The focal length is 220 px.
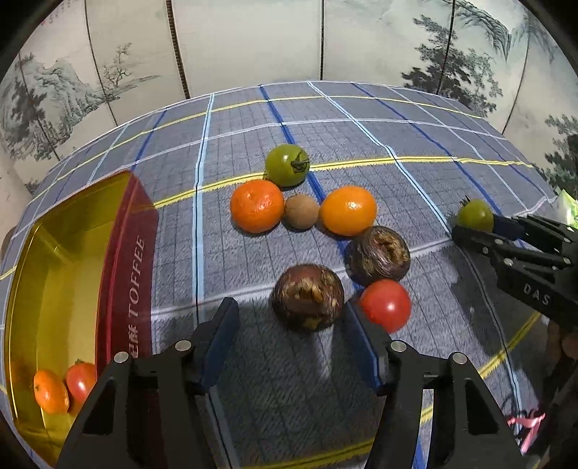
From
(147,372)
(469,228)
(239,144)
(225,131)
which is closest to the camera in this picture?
(147,372)

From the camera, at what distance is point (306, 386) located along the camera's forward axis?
0.101m

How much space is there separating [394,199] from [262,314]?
14.5cm

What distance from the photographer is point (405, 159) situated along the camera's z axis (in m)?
0.215

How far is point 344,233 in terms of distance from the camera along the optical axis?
0.145m

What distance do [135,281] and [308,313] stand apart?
10.9 centimetres

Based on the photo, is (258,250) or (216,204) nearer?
(258,250)

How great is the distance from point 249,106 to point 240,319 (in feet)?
1.065

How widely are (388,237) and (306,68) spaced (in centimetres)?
80.2

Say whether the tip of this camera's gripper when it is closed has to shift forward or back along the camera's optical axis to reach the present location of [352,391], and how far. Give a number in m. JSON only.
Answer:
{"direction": "back", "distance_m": 0.033}

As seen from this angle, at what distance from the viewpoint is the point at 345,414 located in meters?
0.090

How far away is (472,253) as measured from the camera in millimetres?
143

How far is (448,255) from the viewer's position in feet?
0.473

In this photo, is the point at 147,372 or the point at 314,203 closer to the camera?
the point at 147,372

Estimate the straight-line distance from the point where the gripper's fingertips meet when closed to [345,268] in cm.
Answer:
4.3

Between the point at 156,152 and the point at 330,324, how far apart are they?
29.3cm

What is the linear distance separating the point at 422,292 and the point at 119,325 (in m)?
0.186

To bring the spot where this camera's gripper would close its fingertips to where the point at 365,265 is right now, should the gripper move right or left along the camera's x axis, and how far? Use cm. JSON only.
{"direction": "right", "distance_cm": 4.5}

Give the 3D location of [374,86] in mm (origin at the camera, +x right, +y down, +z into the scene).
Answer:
(200, -373, 401)

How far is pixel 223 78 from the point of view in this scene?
589 mm

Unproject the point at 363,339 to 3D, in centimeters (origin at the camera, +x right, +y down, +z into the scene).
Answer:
(3.1, 4.0, 8.2)

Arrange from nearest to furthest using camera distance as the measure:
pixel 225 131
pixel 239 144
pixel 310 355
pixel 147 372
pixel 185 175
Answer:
pixel 147 372 < pixel 310 355 < pixel 185 175 < pixel 239 144 < pixel 225 131

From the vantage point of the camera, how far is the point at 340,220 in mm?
139

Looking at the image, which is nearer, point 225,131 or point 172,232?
point 172,232

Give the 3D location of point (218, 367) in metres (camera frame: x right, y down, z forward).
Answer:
(-0.030, 0.051, 0.078)

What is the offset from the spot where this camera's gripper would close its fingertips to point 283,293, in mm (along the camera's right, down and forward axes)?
(-3, -9, -19)

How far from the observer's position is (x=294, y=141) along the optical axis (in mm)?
232
